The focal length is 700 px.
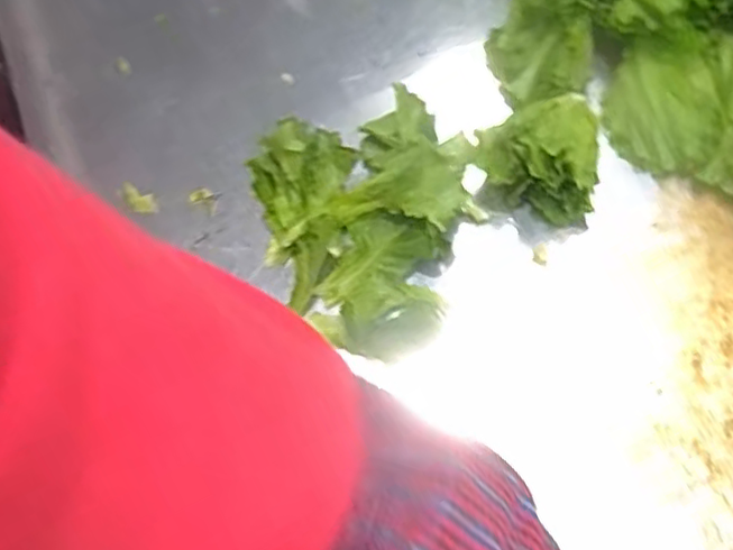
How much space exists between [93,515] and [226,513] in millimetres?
27

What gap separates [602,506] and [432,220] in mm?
248

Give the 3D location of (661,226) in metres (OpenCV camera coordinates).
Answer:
(0.239, -0.040, 0.542)

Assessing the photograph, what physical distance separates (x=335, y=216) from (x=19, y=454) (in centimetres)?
43.0

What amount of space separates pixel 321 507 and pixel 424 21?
54.7 cm

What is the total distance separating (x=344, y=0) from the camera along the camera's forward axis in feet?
2.134

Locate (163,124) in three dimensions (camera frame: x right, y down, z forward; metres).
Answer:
(-0.162, -0.121, 0.622)

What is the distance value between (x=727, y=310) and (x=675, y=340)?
48 millimetres

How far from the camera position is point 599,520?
0.487 meters

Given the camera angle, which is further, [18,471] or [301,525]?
[301,525]

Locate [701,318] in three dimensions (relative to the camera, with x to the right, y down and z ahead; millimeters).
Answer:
(261, 33, 511)

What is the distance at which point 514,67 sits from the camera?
569mm

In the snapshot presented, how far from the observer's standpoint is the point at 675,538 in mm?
466

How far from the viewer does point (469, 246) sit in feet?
2.046

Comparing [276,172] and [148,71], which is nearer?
[276,172]

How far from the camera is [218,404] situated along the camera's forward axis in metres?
0.157

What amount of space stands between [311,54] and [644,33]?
27.7 cm

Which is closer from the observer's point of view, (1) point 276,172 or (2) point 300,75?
(1) point 276,172

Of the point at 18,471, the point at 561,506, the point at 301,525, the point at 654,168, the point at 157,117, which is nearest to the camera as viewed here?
the point at 18,471

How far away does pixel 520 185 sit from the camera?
21.47 inches

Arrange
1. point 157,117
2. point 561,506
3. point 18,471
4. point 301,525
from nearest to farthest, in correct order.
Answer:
point 18,471, point 301,525, point 561,506, point 157,117

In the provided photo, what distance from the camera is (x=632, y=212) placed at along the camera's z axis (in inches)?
21.77

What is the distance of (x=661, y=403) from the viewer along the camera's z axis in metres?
0.499
